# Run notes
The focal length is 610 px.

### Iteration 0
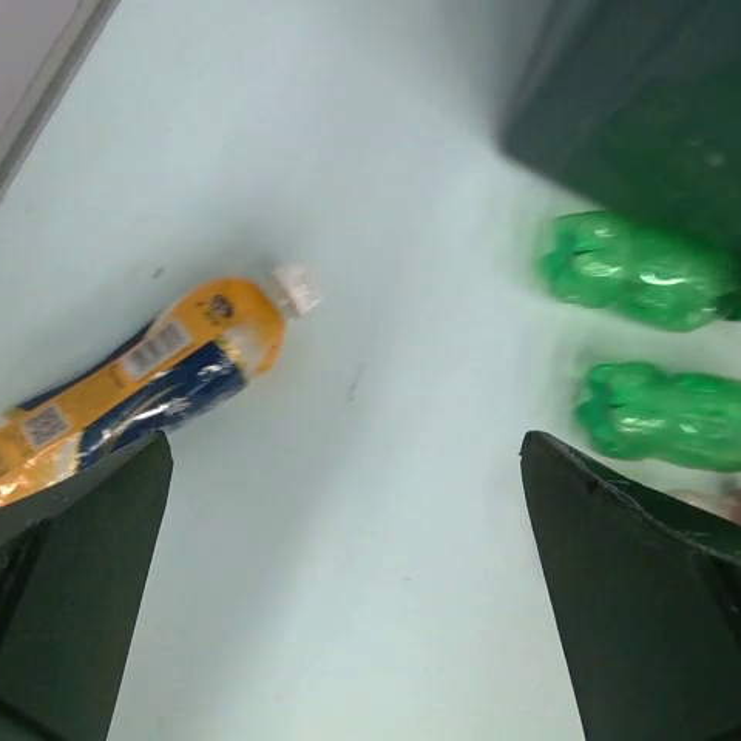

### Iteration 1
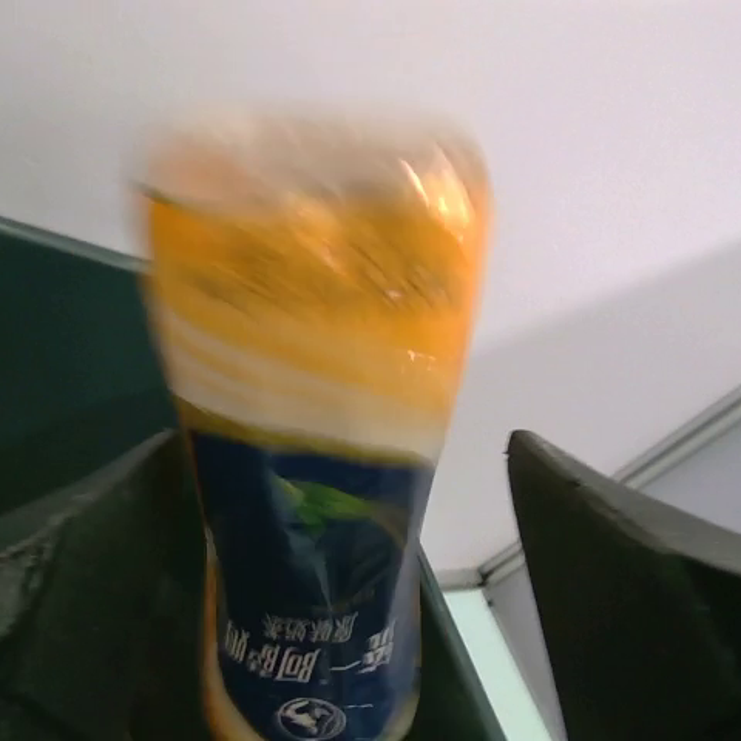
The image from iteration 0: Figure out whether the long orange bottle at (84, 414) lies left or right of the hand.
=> left
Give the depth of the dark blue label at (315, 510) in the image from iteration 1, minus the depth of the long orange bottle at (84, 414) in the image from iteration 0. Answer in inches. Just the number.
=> -7.2
